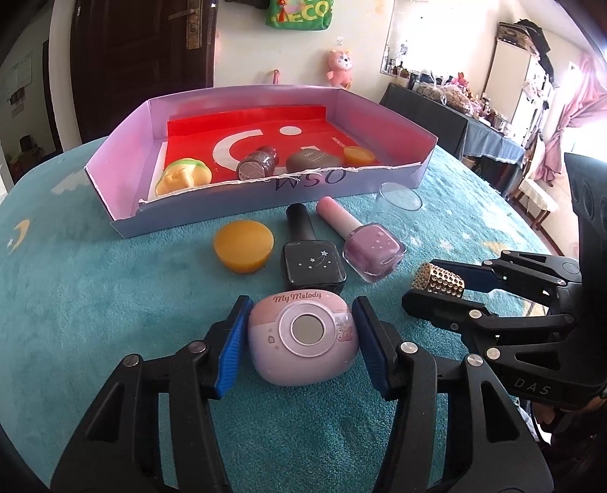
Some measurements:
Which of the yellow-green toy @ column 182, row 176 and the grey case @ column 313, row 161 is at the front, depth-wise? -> the yellow-green toy
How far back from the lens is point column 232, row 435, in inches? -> 3.0 inches
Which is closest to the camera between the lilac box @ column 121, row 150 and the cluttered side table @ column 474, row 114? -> the lilac box
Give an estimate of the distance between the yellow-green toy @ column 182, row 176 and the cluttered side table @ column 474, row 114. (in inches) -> 69.7 inches
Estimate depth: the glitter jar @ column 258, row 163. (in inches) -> 7.3 inches
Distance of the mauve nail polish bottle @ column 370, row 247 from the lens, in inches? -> 5.7 inches
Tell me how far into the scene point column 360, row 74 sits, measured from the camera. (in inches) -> 44.8 inches
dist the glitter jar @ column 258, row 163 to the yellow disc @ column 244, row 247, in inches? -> 3.3 inches
